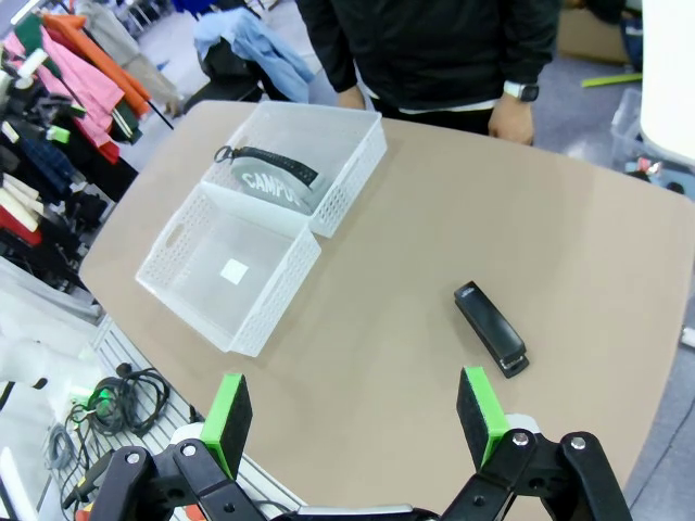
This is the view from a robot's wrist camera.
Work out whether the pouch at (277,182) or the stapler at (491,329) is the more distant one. pouch
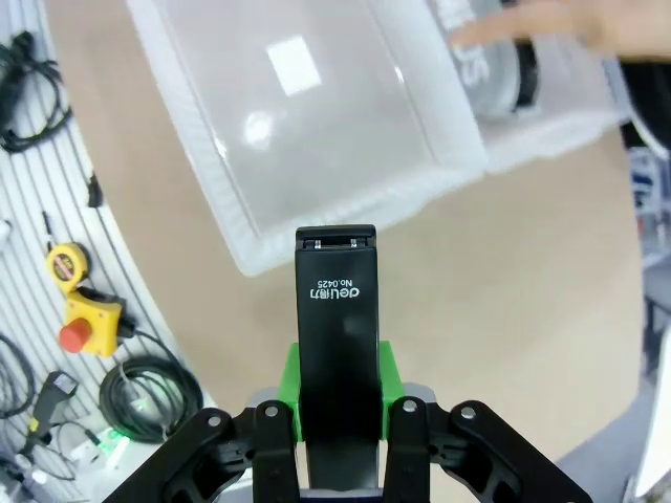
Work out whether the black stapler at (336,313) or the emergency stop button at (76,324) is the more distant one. emergency stop button
